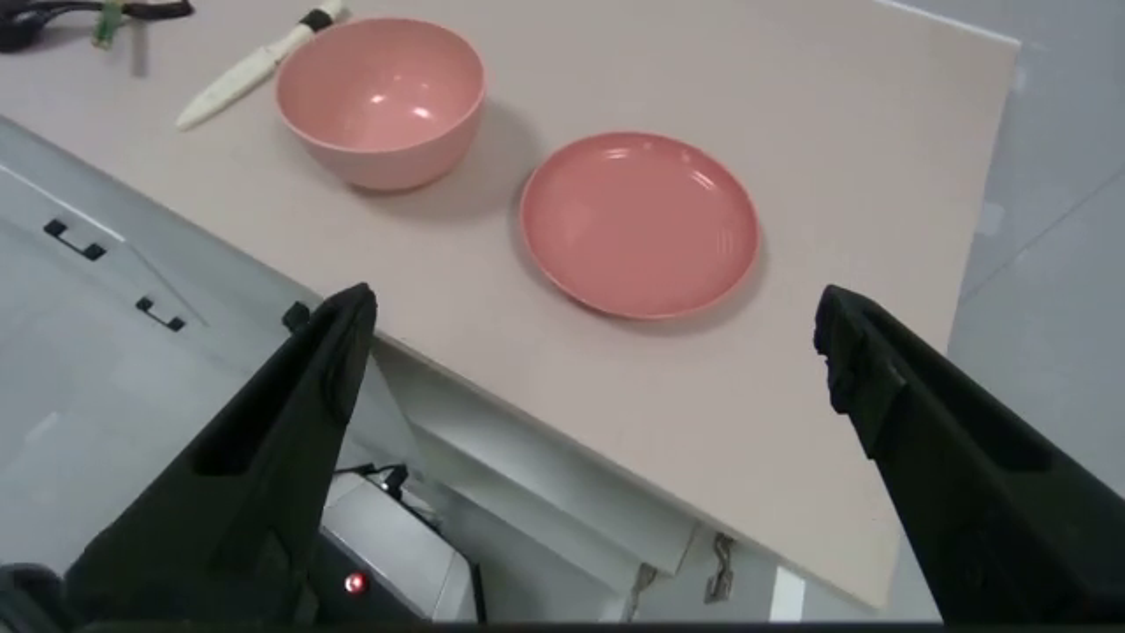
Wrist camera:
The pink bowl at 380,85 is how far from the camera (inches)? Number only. 18.0
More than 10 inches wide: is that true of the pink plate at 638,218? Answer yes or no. no
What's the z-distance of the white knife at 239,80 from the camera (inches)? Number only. 19.2
